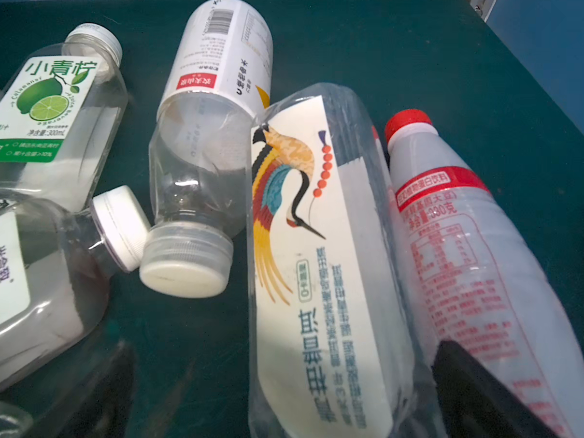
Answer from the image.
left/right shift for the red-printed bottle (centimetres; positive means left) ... -7.5
